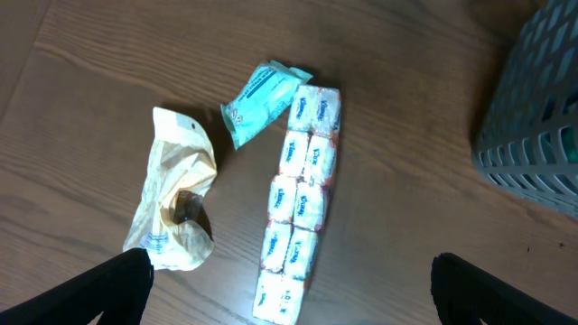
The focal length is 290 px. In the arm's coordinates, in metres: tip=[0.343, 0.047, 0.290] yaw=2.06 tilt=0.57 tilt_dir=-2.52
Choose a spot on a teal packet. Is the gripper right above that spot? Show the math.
Teal packet: pixel (264, 99)
Where the gripper would land: (307, 214)
Gap right in the image ≈ -0.055 m
Gap up in the image ≈ 0.141 m
Image right, in the arm's axes = (cos(yaw), sin(yaw)) = (cos(2.06), sin(2.06)) = (-0.470, 0.883)
Image up, in the arm's axes = (-sin(yaw), cos(yaw)) = (-0.883, -0.470)
Move = gap right * image right + gap up * image up = -0.055 * (-0.470, 0.883) + 0.141 * (-0.883, -0.470) = (-0.099, -0.115) m
Target = tip + move = (0.343, 0.047) + (-0.099, -0.115) = (0.244, -0.068) m
Length of the move = sqrt((-0.099)^2 + (-0.115)^2) = 0.152 m
Lined up (within 0.02 m)? 0.152 >= 0.02, so no
